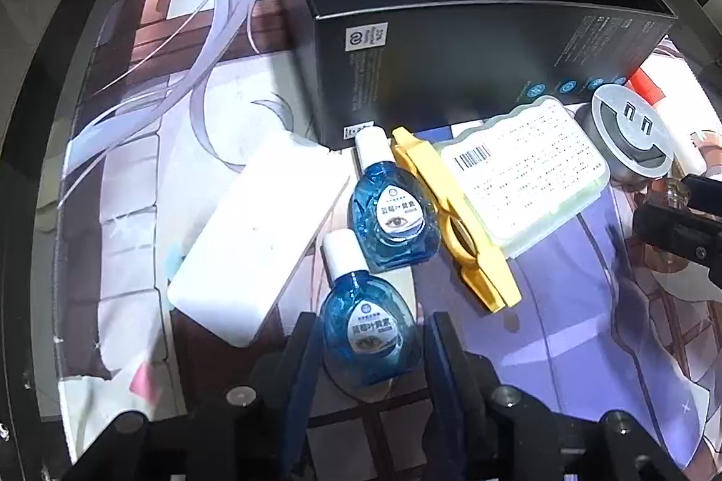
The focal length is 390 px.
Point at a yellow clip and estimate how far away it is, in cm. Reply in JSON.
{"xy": [455, 215], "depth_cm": 13.3}
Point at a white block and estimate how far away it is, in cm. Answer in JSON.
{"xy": [259, 234], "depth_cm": 14.1}
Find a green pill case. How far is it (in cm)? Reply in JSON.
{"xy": [528, 177], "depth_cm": 14.7}
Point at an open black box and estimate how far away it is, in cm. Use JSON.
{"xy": [477, 57], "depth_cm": 12.9}
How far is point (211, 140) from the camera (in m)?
0.16
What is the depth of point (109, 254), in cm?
13.9
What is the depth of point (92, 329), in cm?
12.7
